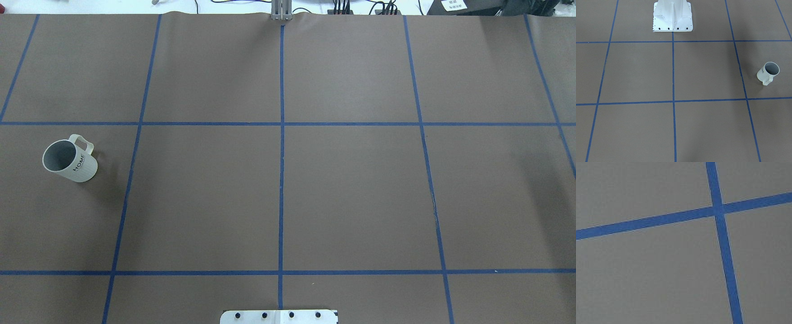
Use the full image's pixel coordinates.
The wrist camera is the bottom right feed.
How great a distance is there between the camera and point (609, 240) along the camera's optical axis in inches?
15.64

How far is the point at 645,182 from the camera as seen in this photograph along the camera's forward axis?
0.402 m

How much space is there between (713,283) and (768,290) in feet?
0.181

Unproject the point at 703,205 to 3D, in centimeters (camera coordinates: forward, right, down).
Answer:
(39.4, 1.9, -3.8)

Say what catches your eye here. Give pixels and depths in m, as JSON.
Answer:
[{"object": "blue tape cross", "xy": [719, 208], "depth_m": 0.392}]

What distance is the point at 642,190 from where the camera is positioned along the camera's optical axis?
0.401 meters

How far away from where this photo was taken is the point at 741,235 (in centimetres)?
38.7

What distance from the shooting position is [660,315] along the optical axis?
0.384 m

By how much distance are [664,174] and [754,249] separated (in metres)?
0.118

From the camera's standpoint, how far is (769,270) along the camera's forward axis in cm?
38.0

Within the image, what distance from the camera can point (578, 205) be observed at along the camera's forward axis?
404 millimetres

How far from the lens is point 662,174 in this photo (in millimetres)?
401

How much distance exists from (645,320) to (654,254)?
66mm

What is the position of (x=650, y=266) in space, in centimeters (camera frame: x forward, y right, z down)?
(39.0, -3.3, 2.4)

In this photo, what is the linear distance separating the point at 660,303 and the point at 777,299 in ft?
0.384
